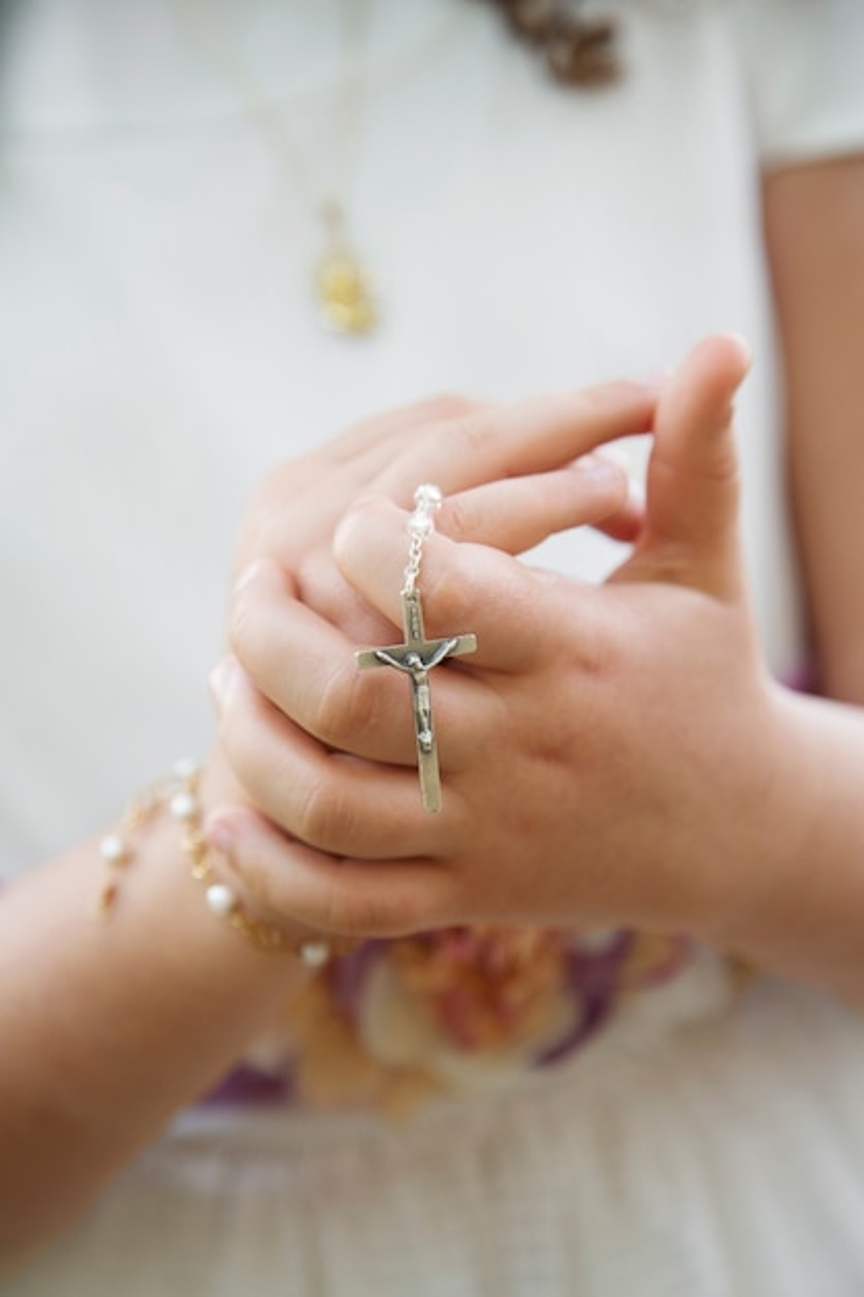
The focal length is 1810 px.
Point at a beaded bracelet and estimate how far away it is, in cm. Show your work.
Pixel: (197, 860)
Opposite edges: (129, 804), (322, 966)
Size in the image = sqrt((322 - 129)^2 + (966 - 804)^2) = 252 px
Physical size ≈ 4.7 cm
Depth = focal length * physical size / size in the image = 1810 * 4.7 / 252 = 33.8 cm
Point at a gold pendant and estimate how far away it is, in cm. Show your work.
Pixel: (344, 295)
Opposite edges: (330, 251), (359, 332)
Size in the image = sqrt((359 - 330)^2 + (332 - 251)^2) = 86 px
Physical size ≈ 1.9 cm
Depth = focal length * physical size / size in the image = 1810 * 1.9 / 86 = 40.0 cm
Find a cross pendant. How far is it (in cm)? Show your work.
Pixel: (419, 684)
Opposite edges: (411, 589), (432, 809)
Size in the image = sqrt((432 - 411)^2 + (809 - 589)^2) = 221 px
Physical size ≈ 3.5 cm
Depth = focal length * physical size / size in the image = 1810 * 3.5 / 221 = 28.7 cm
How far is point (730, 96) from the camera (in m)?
0.42
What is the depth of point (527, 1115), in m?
0.41
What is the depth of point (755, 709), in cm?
33.2
